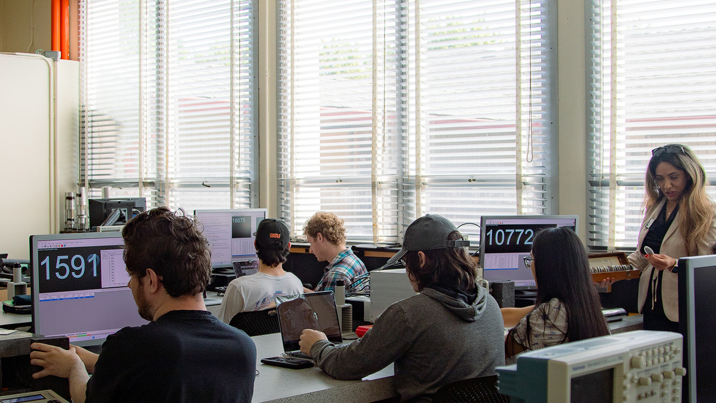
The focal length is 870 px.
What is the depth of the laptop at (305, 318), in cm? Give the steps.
Endpoints: (279, 326), (337, 315)
Actual span ~ 20.9 cm
Apparent span = sqrt((337 - 279)**2 + (326 - 315)**2) = 59 px
Depth = focal length * actual span / apparent span = 870 * 20.9 / 59 = 308.2 cm
